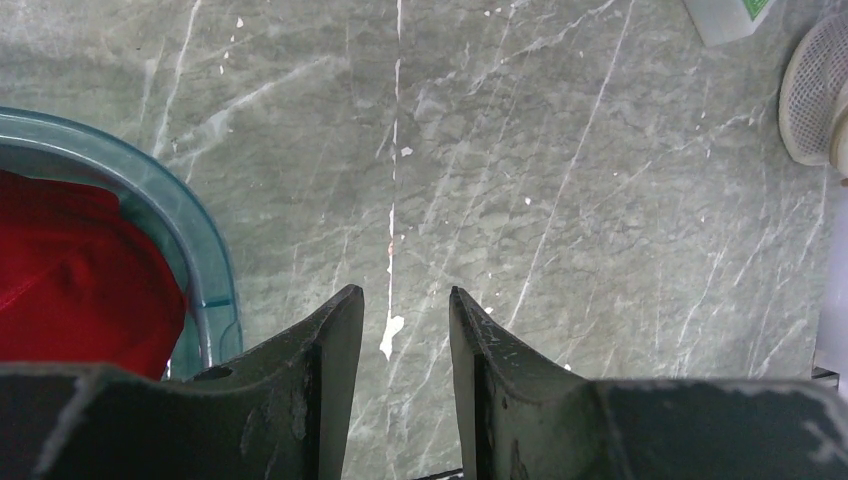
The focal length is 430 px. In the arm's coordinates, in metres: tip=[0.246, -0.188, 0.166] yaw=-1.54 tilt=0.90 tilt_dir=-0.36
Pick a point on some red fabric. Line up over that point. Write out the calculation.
Red fabric: pixel (92, 302)
Where the gripper would land: (314, 251)
Error right in the picture: about -0.106 m
Error up in the picture: about -0.011 m
Picture right, in the arm's axes = (cos(yaw), sin(yaw)) = (cos(-1.54), sin(-1.54)) = (0.031, -1.000)
Picture up, in the arm's axes = (-sin(yaw), cos(yaw)) = (1.000, 0.031)
Move = error right * picture right + error up * picture up = -0.106 * (0.031, -1.000) + (-0.011) * (1.000, 0.031) = (-0.014, 0.106) m
Target = tip + move = (0.246, -0.188) + (-0.014, 0.106) = (0.232, -0.082) m
Length of the move = sqrt((-0.014)^2 + 0.106^2) = 0.107 m
Lined up to begin with (within 0.02 m)? 0.107 >= 0.02, so no
